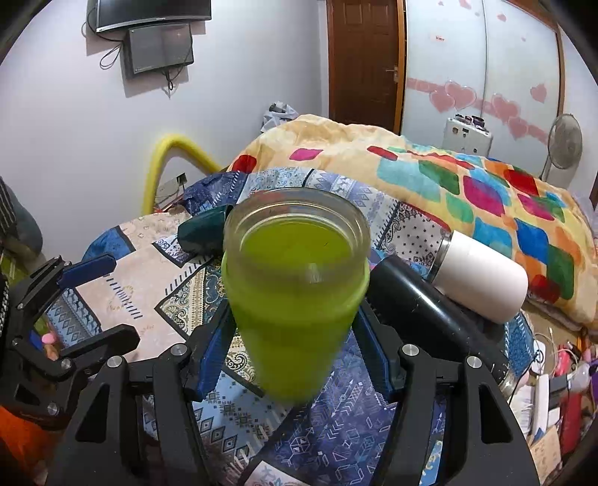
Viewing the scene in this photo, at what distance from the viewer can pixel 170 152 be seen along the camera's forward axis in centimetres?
111.3

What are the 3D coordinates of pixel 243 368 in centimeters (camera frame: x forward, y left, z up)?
(20.8, 4.9, -12.2)

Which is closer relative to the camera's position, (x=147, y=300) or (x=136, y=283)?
(x=147, y=300)

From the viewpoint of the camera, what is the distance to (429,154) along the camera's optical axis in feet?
2.574

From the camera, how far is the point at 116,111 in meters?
0.733

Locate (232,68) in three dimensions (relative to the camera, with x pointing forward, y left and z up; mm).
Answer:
(1210, 412, 1244)

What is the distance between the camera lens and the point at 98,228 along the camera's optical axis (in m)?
0.891

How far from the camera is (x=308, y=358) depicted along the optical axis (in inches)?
3.68

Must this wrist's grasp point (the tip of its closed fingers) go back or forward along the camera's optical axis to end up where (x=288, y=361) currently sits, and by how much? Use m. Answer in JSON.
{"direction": "back", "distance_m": 0.034}

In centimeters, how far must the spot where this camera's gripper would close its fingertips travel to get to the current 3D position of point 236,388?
13.0

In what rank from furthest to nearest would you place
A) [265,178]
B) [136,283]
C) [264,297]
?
[265,178] → [136,283] → [264,297]

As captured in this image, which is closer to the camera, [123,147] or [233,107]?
[123,147]

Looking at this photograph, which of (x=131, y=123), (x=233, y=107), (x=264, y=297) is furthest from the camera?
(x=233, y=107)

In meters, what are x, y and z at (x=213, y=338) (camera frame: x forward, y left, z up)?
(0.081, 0.030, -0.035)

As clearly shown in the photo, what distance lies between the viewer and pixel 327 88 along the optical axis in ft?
7.490

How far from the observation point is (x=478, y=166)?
0.652 meters

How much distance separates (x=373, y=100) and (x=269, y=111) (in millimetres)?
1329

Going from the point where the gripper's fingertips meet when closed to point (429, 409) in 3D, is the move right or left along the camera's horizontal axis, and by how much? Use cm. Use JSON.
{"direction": "right", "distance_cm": 3.7}

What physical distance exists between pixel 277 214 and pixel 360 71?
2820mm

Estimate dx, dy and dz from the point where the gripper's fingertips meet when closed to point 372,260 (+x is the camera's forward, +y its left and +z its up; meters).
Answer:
(0.193, -0.115, 0.019)

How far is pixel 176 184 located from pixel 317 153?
101.6cm

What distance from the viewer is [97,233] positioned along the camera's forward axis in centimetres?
88.8

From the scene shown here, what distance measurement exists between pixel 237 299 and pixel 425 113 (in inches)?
83.95

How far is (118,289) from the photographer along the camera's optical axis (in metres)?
0.288

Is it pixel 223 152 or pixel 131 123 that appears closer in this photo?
pixel 131 123

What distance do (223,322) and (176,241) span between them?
0.321 m

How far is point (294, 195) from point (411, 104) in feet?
6.881
